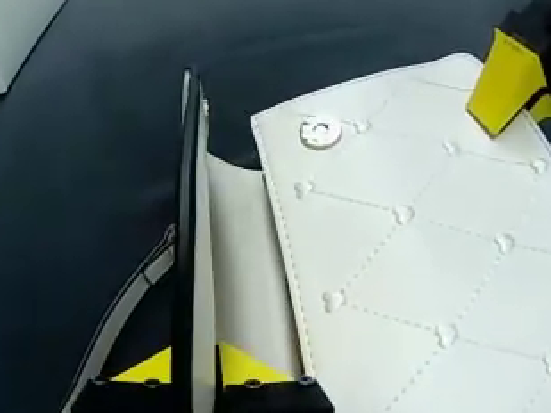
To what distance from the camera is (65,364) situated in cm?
15.7

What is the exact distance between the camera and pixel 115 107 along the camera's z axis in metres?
0.28

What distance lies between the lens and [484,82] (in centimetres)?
14.6

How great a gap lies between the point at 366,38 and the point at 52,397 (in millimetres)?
356

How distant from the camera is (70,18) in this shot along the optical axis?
436mm

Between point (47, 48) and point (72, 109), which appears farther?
point (47, 48)

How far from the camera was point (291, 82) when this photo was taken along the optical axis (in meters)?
0.28

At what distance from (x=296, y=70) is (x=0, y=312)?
0.894ft

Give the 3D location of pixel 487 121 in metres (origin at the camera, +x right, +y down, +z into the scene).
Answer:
(0.099, -0.038, 0.151)

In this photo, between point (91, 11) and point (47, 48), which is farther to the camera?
point (91, 11)

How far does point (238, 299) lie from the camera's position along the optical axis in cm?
15.6

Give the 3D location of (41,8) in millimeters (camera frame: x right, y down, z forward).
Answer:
(-313, -289, 403)

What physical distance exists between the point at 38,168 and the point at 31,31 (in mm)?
271

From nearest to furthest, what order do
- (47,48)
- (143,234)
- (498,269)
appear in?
(498,269), (143,234), (47,48)

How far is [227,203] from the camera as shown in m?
0.19

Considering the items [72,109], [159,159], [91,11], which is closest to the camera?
[159,159]

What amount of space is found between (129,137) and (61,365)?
16.4 cm

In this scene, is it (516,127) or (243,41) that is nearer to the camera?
(516,127)

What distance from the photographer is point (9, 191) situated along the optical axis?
9.19 inches

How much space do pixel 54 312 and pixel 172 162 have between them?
11.9 cm

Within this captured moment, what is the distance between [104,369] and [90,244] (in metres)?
0.08

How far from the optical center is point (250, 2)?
14.85 inches

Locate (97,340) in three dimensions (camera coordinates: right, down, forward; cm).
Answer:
(-8.5, 6.7, 16.1)
